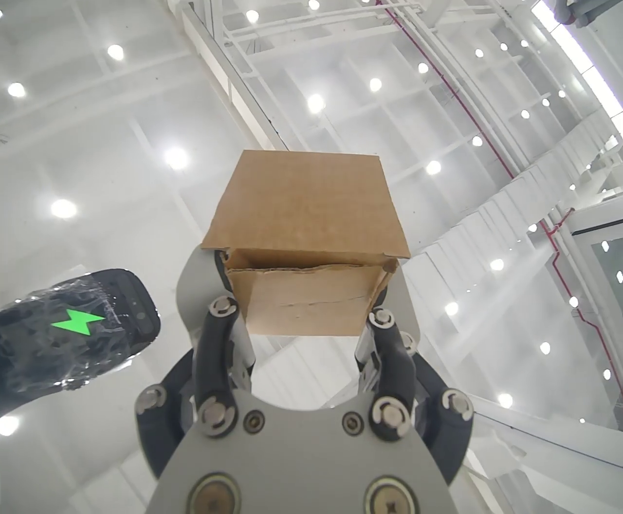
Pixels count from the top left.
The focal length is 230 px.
Edge to edge, the cardboard spans 86 mm.
The cardboard sits 102 mm from the camera.
